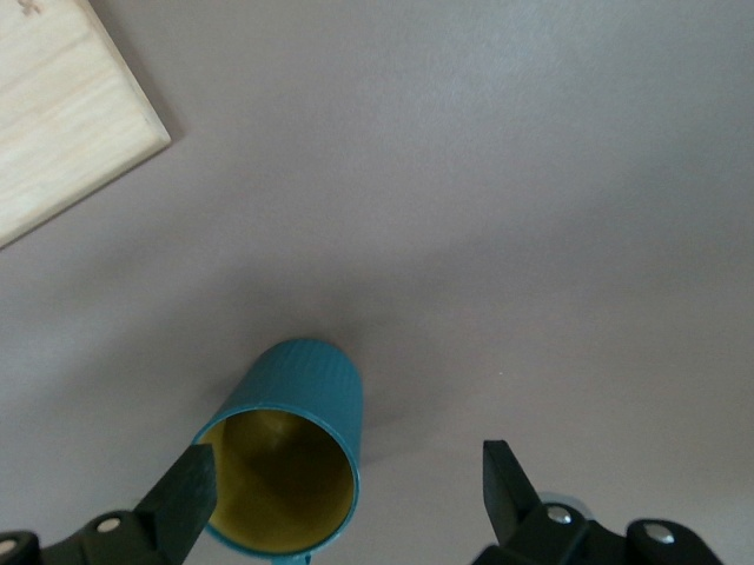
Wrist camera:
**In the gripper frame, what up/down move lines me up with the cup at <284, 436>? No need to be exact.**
Down by 5 cm.

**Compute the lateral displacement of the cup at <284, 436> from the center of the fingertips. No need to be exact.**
Left by 5 cm.

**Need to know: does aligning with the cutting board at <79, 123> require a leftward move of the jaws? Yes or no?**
Yes.

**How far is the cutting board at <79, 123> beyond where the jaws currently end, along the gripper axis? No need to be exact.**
11 cm.

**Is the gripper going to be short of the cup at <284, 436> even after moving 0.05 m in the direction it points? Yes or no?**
Yes.

